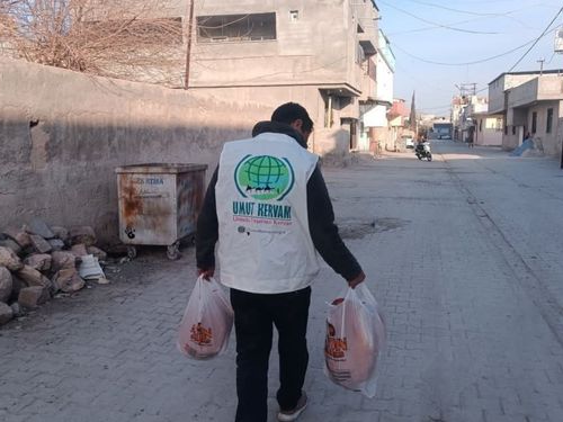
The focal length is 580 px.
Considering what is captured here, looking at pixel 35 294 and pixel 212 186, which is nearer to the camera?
pixel 212 186

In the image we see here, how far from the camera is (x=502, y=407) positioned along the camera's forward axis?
3.27m

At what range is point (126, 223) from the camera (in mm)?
6736

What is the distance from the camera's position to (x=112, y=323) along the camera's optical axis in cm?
472

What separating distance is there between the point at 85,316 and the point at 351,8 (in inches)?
914

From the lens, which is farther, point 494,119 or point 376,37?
point 494,119

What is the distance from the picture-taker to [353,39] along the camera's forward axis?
83.8 feet

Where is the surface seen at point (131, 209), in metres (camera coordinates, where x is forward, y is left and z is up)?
(6.72, 1.73, 0.01)

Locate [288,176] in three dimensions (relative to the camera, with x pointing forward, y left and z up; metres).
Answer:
(2.64, -0.03, 0.16)

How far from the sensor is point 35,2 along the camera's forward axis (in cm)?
839

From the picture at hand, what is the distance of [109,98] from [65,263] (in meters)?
2.37

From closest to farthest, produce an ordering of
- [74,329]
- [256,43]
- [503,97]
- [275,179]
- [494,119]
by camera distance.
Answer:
1. [275,179]
2. [74,329]
3. [256,43]
4. [503,97]
5. [494,119]

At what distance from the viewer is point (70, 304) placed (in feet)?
16.9

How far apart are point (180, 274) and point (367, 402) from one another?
3.36m

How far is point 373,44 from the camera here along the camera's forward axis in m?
34.0

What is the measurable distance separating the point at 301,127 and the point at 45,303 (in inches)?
128

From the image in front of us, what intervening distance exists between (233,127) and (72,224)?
5.59 meters

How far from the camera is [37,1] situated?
27.6ft

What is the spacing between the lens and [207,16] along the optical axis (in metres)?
24.7

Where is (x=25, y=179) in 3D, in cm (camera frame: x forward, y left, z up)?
(580, 253, 31)

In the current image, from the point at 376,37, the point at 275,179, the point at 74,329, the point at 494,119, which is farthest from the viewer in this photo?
the point at 494,119

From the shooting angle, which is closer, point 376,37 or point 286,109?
point 286,109

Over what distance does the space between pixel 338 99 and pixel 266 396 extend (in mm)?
27784
